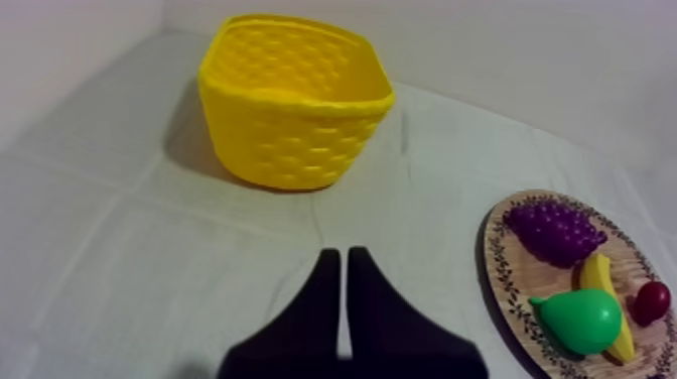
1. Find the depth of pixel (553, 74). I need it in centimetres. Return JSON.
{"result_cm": 61.7}
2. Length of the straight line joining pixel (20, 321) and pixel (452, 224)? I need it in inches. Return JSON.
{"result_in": 17.3}
